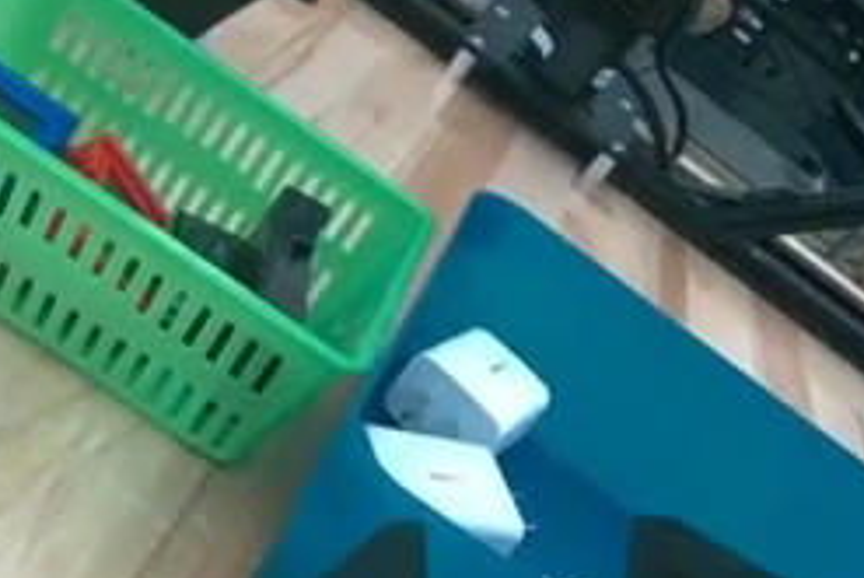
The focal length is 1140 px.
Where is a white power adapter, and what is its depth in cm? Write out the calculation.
Pixel: (466, 397)
Opposite edges: (423, 355), (512, 444)
Size in the image = sqrt((512 - 423)^2 + (444 - 355)^2) = 126 px
Real size: about 4.1 cm
Distance = focal length * real size / size in the image = 1140 * 4.1 / 126 = 37.1 cm
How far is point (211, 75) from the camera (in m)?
0.367
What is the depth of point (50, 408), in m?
0.298
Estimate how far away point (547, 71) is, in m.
0.722
